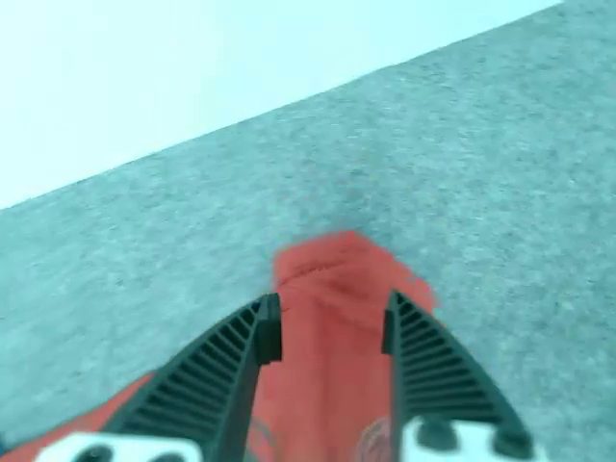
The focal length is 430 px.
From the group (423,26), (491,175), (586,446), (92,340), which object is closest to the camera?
(586,446)

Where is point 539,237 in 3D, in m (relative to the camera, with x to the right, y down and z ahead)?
(0.179, 0.004, 0.336)

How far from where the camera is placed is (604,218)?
0.34 m

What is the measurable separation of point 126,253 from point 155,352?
0.08 m

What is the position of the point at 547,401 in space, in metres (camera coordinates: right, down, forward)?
(0.155, 0.110, 0.282)

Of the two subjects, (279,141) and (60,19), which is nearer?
(60,19)

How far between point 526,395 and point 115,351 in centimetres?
27.7

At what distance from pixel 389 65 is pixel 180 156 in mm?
218

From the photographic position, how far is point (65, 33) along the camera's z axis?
288 mm

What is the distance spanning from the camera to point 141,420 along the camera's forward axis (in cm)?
8.1

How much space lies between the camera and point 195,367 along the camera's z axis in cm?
9.6

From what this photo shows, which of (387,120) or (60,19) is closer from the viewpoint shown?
(60,19)

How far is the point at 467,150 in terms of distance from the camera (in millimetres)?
376

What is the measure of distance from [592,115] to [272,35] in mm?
292

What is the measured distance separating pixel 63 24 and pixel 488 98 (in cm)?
34.8

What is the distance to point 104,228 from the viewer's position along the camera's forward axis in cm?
34.7

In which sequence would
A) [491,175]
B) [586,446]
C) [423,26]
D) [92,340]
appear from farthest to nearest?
[423,26]
[491,175]
[92,340]
[586,446]

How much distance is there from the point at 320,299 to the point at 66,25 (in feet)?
0.82

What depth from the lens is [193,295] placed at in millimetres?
319

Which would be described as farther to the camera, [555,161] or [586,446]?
[555,161]

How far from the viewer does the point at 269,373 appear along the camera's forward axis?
0.959ft

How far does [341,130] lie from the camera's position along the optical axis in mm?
390

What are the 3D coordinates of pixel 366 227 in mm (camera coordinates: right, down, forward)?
(47, -3, 343)
